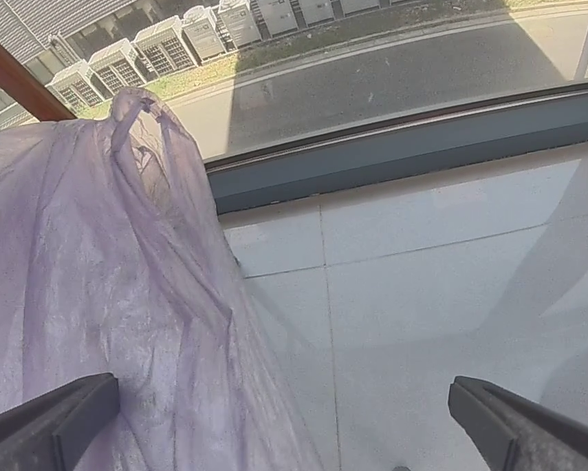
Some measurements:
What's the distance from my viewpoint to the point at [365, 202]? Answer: I'd estimate 23.6 inches.
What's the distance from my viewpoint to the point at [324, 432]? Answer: I'd estimate 17.9 inches.
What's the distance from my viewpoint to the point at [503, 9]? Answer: I'd estimate 16.2 inches.
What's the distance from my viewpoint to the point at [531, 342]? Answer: I'd estimate 16.8 inches.
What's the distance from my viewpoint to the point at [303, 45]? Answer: I'd estimate 18.7 inches.
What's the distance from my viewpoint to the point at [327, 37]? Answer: I'd estimate 18.3 inches.
